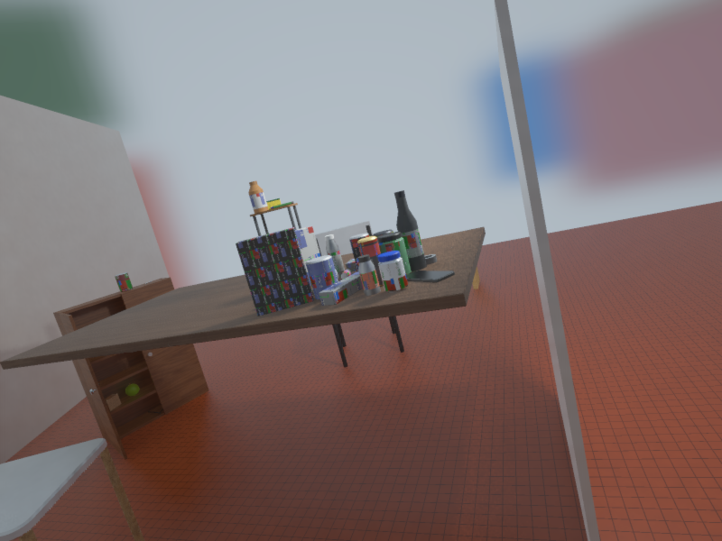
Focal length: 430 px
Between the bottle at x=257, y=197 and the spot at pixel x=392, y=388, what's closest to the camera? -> The bottle at x=257, y=197
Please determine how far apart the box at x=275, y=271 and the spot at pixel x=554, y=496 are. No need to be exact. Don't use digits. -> Four feet
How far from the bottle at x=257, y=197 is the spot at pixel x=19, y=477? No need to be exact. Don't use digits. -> Four feet
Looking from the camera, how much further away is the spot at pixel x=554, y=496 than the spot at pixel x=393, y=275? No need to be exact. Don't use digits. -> One foot
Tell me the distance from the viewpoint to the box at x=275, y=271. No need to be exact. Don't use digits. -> Four feet
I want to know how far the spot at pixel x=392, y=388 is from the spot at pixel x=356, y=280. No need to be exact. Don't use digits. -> Four feet
